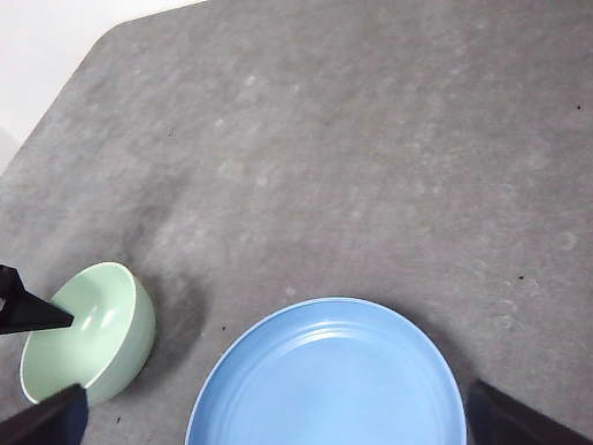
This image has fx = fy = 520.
hand-cam up/down offset from the tool axis to the blue plate near (x=328, y=436) ... 16.1 centimeters down.
tool tip to the blue plate near (x=328, y=436) along axis ... 18.8 centimeters.
tool tip to the green bowl near (x=98, y=353) ... 41.6 centimeters.
the blue plate near (x=328, y=436) left or right of hand ... Right.
